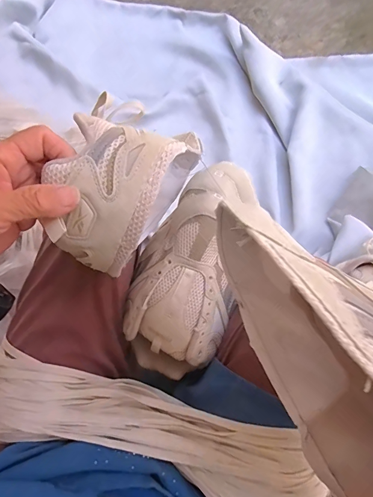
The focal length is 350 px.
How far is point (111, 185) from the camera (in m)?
0.241
